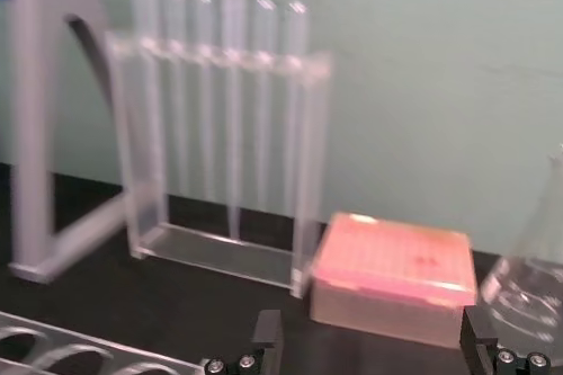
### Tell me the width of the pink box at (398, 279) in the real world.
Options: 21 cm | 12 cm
12 cm

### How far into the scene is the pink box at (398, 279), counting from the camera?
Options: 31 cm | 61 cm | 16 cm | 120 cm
31 cm

